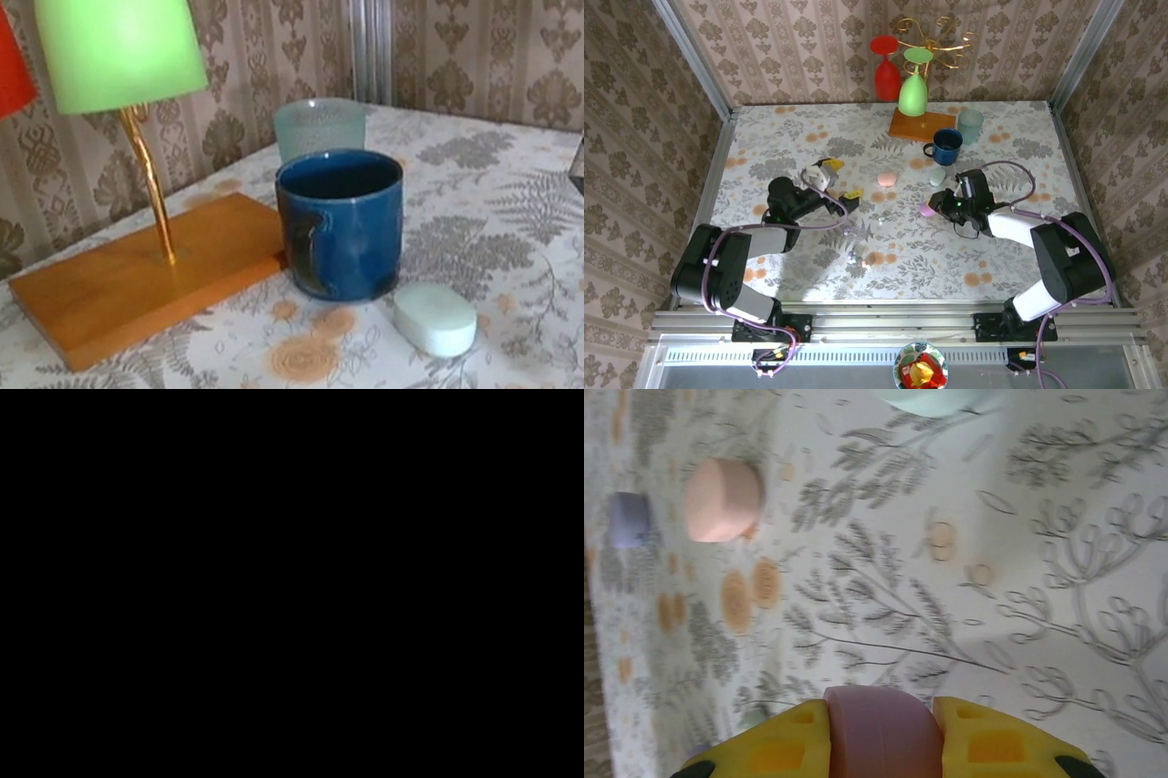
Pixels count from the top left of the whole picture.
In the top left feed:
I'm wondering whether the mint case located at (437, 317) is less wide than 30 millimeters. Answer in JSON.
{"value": false}
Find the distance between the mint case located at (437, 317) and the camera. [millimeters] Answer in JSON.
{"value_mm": 374}
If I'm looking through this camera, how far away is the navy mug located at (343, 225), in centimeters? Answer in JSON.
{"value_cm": 39.7}
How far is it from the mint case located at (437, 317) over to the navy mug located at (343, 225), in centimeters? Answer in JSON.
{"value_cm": 8.4}
